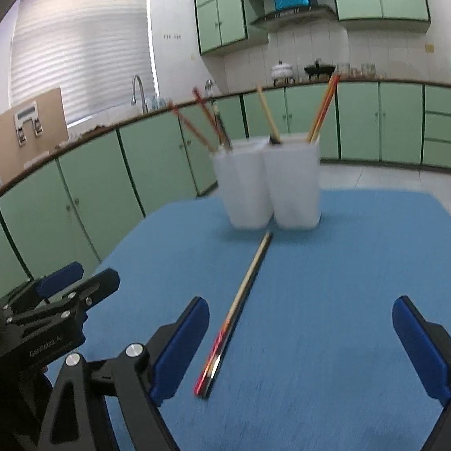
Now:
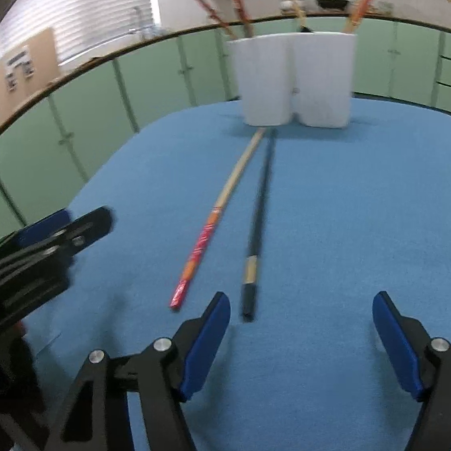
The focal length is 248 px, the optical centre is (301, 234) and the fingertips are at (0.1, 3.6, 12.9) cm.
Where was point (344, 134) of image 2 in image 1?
[318, 232]
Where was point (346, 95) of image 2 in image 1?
[316, 198]
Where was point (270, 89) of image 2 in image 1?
[248, 198]
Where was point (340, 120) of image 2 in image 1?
[311, 222]
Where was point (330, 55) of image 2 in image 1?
[297, 167]
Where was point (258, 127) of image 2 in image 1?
[240, 229]
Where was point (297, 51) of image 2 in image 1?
[268, 166]
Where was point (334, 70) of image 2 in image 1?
[301, 181]
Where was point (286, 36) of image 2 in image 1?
[258, 151]
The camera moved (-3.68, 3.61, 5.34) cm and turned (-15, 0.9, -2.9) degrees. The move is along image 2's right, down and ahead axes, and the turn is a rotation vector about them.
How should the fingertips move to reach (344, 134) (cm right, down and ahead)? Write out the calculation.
Match in image 1: (318, 232)
Lens distortion: too large to triangulate
Estimated depth ≈ 27.9 cm
Right of the camera ≈ 5.2 cm
Down from the camera ≈ -12.1 cm
Offset = (right, down, depth) − fingertips = (5.2, -12.1, 27.9) − (0.1, 3.6, 12.9) = (5.1, -15.7, 15.0) cm
Is that point where the fingertips would close? no
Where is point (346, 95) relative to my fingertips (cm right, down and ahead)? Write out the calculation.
Match in image 1: (316, 198)
Lens distortion: too large to triangulate
Estimated depth ≈ 26.3 cm
Right of the camera ≈ 5.5 cm
Down from the camera ≈ -17.0 cm
Offset = (right, down, depth) − fingertips = (5.5, -17.0, 26.3) − (0.1, 3.6, 12.9) = (5.4, -20.6, 13.4) cm
Is that point where the fingertips would close? no
